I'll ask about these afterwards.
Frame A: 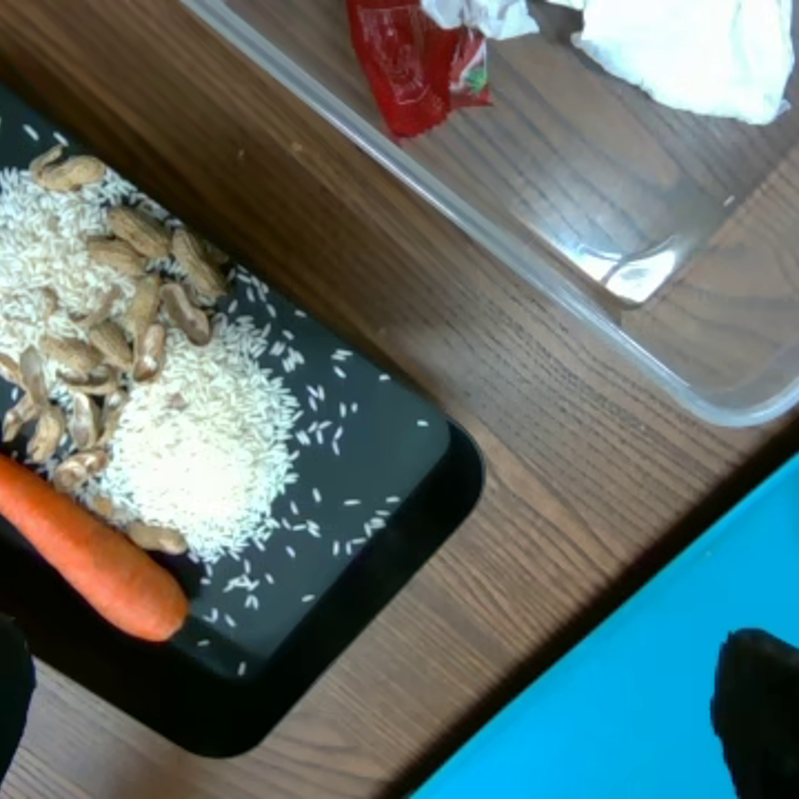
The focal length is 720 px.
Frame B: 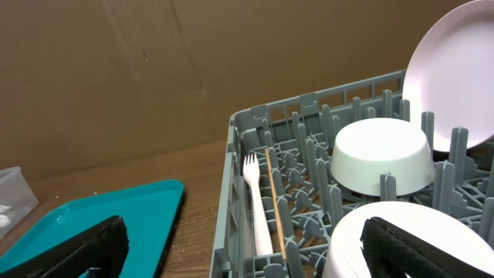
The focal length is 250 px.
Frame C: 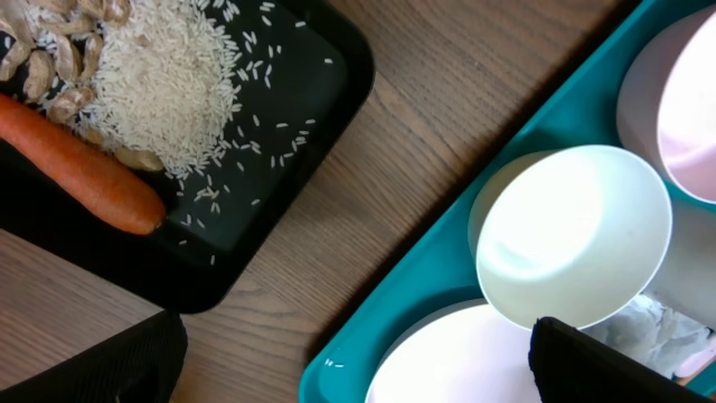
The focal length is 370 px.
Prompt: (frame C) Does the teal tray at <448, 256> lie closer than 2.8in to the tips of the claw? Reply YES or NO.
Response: NO

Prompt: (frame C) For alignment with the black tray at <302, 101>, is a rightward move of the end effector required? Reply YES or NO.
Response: NO

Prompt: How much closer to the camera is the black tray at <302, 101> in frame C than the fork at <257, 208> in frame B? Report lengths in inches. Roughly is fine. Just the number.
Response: 4

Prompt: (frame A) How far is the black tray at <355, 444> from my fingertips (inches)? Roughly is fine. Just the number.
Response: 8

